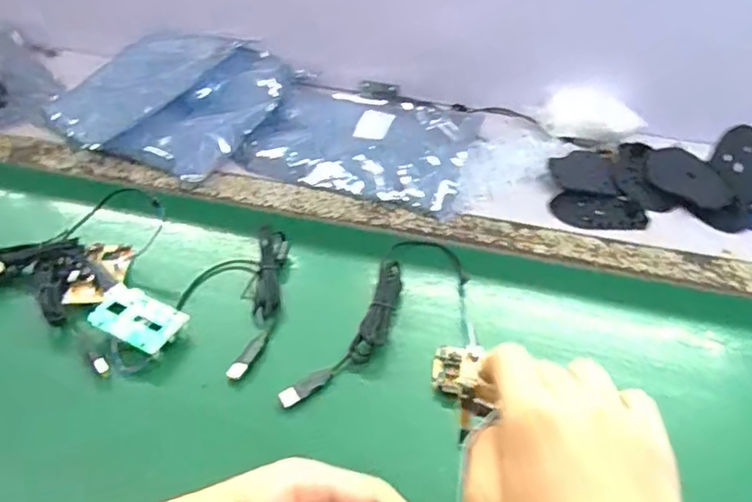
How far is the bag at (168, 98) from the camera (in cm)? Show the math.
Edge pixels: (48, 105), (278, 105)
Real size ~ 31.1 cm
Size in the image = 278 - 48 = 230 px
Focal length ~ 580 px
Depth = focal length * real size / size in the image = 580 * 31.1 / 230 = 78.4 cm
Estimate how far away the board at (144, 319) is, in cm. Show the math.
Edge pixels: (100, 301), (174, 340)
Real size ~ 7.5 cm
Size in the image = sqrt((174 - 100)**2 + (340 - 301)**2) = 84 px
Depth = focal length * real size / size in the image = 580 * 7.5 / 84 = 51.8 cm
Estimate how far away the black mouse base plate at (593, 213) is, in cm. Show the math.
Edge pixels: (548, 206), (648, 218)
Real size ~ 11.5 cm
Size in the image = sqrt((648 - 548)**2 + (218 - 206)**2) = 101 px
Depth = focal length * real size / size in the image = 580 * 11.5 / 101 = 66.0 cm
